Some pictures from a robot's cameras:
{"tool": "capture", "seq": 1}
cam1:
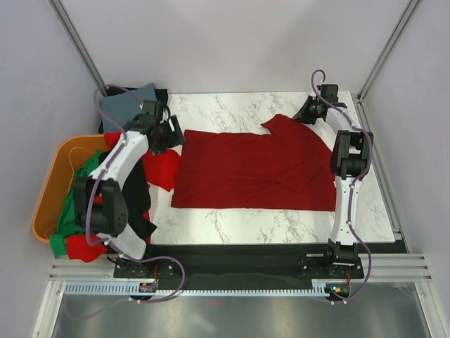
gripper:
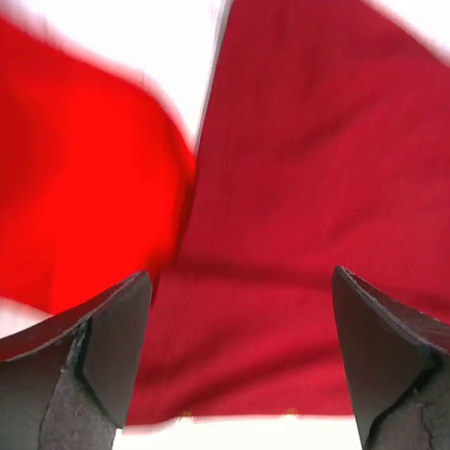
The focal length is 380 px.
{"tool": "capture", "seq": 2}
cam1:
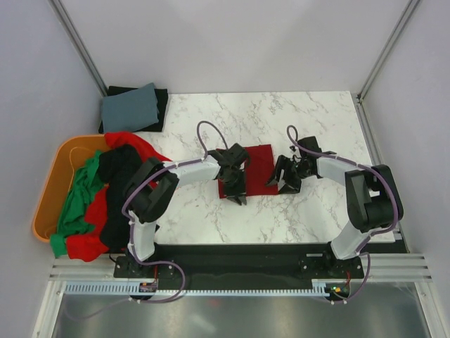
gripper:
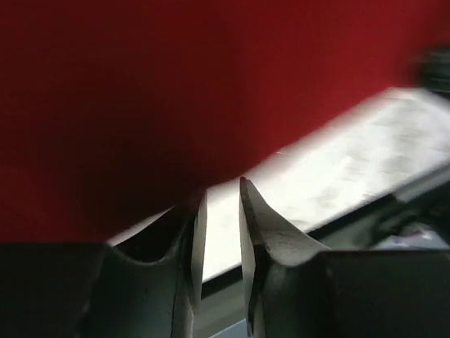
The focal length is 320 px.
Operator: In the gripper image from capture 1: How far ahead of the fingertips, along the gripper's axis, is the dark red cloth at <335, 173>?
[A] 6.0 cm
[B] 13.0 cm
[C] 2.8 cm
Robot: B
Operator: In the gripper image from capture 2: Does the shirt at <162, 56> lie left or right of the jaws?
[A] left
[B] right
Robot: A
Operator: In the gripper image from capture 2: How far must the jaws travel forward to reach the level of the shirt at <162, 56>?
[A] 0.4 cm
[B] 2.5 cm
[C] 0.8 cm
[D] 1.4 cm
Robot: B
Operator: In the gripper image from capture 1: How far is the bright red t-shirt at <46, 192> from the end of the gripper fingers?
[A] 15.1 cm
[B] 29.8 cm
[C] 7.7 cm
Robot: A
